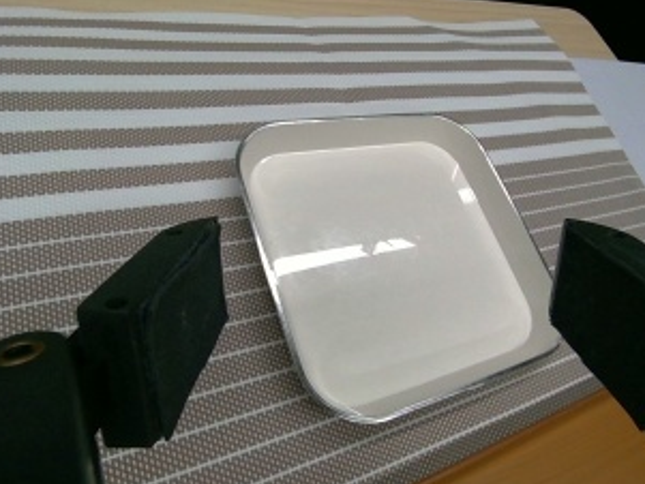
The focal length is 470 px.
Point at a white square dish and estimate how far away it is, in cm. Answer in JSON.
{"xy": [408, 275], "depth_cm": 24.1}
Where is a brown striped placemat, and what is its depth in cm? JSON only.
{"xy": [84, 112], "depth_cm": 21.9}
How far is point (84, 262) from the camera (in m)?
0.19
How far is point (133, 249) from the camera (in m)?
0.20
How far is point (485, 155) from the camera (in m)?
0.28
